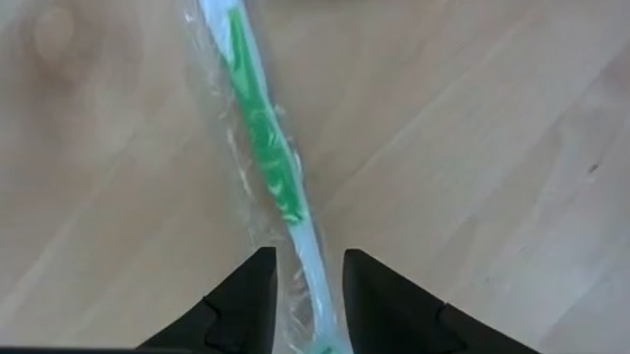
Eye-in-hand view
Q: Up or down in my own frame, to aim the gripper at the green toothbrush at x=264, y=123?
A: up
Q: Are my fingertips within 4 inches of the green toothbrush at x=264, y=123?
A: yep
